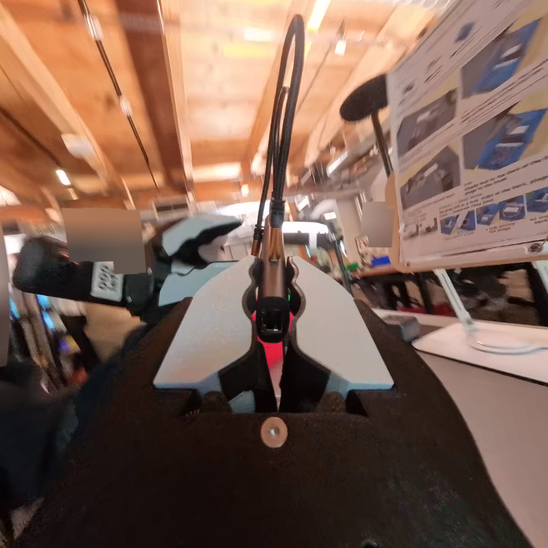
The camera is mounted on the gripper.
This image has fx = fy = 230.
<question>How far into the scene is the dark sleeve located at (59, 400), counting from the camera? No need to be exact.</question>
<answer>12 inches</answer>
<question>Give an estimate of the distance between the dark grey USB hub located at (271, 284) and the instruction board located at (474, 133). No need to be exact.</question>
<answer>18 inches</answer>
<question>For my depth test, please say which of the grey table located at (489, 415) and the black lamp disc located at (364, 100) is the farther object.</question>
<answer>the black lamp disc</answer>
<question>which is nearer, the instruction board located at (474, 133) or the dark grey USB hub located at (271, 284)</question>
<answer>the dark grey USB hub</answer>
